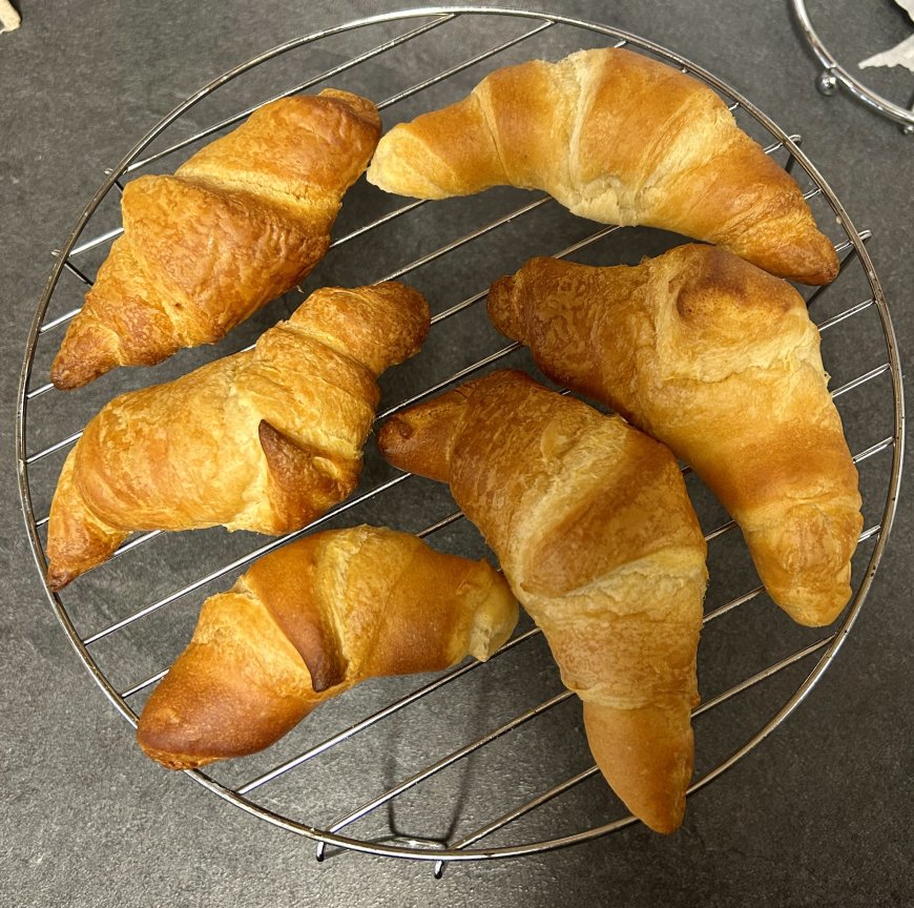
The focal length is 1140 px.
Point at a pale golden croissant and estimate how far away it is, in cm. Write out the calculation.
Pixel: (613, 156)
Endpoints: (395, 127), (808, 206)
Size in the image = sqrt((808 - 395)^2 + (206 - 127)^2) = 420 px
Real size ≈ 14.2 cm
Depth = focal length * real size / size in the image = 1140 * 14.2 / 420 = 38.5 cm
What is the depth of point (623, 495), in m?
0.35
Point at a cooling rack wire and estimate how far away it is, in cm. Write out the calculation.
Pixel: (452, 260)
Endpoints: (414, 14), (471, 859)
Size in the image = sqrt((471 - 414)^2 + (859 - 14)^2) = 847 px
Real size ≈ 33.1 cm
Depth = focal length * real size / size in the image = 1140 * 33.1 / 847 = 44.6 cm
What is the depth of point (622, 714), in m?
0.36
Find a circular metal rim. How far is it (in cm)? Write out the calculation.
Pixel: (829, 643)
Endpoints: (22, 498), (898, 366)
Size in the image = sqrt((898 - 22)^2 + (498 - 366)^2) = 886 px
Real size ≈ 31.1 cm
Depth = focal length * real size / size in the image = 1140 * 31.1 / 886 = 40.0 cm
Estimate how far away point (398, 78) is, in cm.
46.9
